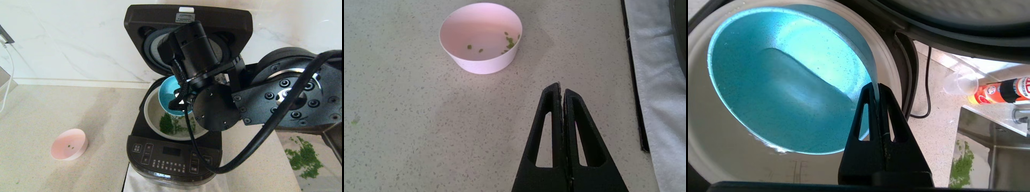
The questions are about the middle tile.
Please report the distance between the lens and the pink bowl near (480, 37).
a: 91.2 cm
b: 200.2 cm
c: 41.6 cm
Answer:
c
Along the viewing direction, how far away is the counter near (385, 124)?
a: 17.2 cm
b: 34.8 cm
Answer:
b
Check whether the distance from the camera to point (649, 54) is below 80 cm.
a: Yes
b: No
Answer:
a
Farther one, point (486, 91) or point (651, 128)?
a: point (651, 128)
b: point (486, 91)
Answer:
b
